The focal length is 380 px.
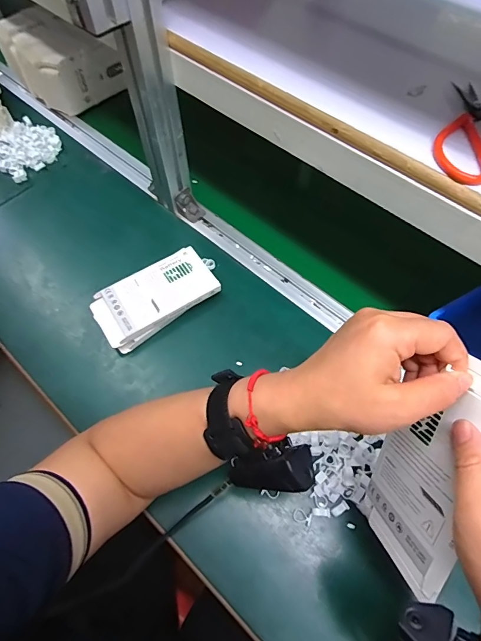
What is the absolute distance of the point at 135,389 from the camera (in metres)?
0.447

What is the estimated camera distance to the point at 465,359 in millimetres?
242

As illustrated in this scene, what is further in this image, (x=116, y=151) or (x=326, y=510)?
(x=116, y=151)

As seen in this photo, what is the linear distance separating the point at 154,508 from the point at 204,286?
10.08 inches

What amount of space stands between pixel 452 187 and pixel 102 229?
1.459 feet

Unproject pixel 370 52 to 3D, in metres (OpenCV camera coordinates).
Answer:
(0.196, -0.405, 0.571)

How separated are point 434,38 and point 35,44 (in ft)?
2.129

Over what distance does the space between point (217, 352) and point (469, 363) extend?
0.300m

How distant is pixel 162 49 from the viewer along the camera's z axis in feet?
1.300

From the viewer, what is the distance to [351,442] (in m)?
0.400

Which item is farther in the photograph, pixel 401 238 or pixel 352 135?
pixel 401 238

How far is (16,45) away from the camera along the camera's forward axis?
0.638 meters

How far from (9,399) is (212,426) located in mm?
1112

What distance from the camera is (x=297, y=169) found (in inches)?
29.82

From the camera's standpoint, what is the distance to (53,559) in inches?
10.28

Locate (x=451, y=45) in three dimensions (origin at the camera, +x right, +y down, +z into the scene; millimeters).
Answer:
(307, -401, 551)

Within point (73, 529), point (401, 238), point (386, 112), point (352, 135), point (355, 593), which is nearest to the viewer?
point (73, 529)

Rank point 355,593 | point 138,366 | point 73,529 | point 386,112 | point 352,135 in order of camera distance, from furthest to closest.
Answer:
point 386,112, point 138,366, point 355,593, point 352,135, point 73,529

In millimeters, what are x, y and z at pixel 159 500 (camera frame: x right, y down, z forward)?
(-81, 180, 377)

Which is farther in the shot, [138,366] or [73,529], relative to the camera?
[138,366]

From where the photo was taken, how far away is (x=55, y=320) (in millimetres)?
486

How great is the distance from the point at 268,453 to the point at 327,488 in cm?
12.9

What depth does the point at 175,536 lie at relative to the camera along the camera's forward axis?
38.0 cm
